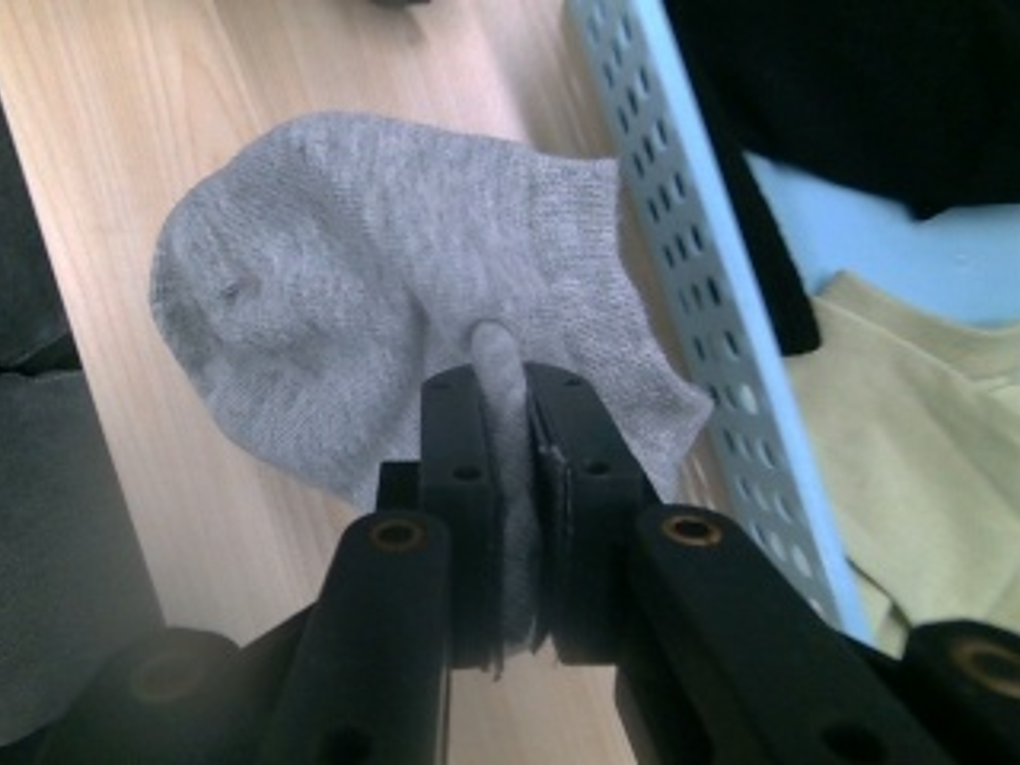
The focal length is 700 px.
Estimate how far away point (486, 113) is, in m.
0.24
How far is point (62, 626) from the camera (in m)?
0.33
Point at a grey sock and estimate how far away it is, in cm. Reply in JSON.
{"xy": [390, 250], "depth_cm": 14.3}
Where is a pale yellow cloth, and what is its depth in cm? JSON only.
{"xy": [957, 451], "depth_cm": 22.1}
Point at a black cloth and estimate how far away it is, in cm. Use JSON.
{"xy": [935, 103], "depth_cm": 21.9}
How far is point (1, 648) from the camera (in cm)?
32.5
